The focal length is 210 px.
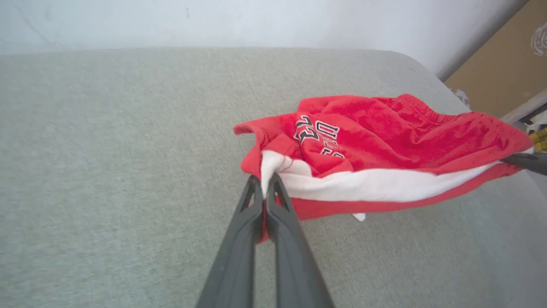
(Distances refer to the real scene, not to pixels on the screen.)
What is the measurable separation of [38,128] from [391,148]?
1.129 feet

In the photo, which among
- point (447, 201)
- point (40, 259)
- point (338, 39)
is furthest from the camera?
point (338, 39)

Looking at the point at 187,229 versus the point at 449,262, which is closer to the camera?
the point at 187,229

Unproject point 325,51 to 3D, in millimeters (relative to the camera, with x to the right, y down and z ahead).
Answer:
(112, -201, 432)

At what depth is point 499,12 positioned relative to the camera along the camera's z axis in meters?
0.704

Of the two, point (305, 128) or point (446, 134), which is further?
point (446, 134)

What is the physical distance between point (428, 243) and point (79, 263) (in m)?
0.323

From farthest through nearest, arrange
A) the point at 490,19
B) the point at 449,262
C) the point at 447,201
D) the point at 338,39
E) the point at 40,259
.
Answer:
the point at 490,19
the point at 338,39
the point at 447,201
the point at 449,262
the point at 40,259

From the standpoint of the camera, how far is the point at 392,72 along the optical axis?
45.0 centimetres

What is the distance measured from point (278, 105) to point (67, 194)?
0.748 ft

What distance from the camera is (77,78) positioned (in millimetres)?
241

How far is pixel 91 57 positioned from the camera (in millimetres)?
272

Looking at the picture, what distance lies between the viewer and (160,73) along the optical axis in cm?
27.3

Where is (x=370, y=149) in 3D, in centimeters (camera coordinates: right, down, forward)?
(9.9, -0.1, 21.1)

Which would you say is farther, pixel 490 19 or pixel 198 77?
pixel 490 19

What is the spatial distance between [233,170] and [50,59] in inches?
11.12

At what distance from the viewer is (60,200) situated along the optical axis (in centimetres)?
16.2

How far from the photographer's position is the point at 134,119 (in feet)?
0.717

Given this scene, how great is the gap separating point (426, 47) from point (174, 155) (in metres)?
0.925

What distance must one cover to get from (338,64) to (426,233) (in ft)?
1.023

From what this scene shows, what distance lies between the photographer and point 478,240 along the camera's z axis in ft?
0.826

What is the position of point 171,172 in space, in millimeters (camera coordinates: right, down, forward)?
(-91, 21, 193)

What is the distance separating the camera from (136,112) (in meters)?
0.224
